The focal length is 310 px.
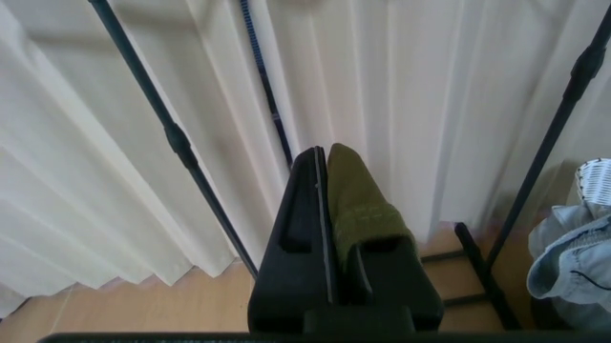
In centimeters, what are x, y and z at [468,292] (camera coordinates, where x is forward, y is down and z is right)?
(107.5, 42.9, 56.9)

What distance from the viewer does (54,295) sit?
4.570 ft

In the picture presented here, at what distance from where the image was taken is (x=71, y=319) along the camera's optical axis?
4.267 ft

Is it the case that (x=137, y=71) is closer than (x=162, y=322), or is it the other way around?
(x=137, y=71)

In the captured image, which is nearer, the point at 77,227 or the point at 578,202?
the point at 578,202

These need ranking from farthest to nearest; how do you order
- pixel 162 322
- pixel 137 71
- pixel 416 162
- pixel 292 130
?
pixel 162 322 > pixel 416 162 > pixel 292 130 > pixel 137 71

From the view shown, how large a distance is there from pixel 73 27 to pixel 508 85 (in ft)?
3.193

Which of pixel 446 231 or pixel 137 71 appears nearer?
pixel 137 71

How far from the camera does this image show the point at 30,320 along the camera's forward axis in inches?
52.58

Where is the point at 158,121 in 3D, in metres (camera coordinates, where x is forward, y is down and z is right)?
(0.779, -0.122, -0.368)

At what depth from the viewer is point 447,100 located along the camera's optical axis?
2.467 ft

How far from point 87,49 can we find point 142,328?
107.0 cm

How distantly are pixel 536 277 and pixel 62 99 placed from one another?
116.3 centimetres

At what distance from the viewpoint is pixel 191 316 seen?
1.208m

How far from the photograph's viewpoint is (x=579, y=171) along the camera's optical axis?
0.825 metres

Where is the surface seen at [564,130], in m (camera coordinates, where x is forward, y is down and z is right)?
(0.854, -0.110, 0.717)

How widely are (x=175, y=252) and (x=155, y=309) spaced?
0.911 ft

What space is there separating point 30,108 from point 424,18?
882mm

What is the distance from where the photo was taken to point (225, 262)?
1.262 meters

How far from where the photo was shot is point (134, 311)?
1.269 meters

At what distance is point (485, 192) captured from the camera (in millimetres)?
1072

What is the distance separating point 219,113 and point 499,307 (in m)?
1.067

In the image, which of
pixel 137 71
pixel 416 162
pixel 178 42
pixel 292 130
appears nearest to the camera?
pixel 137 71
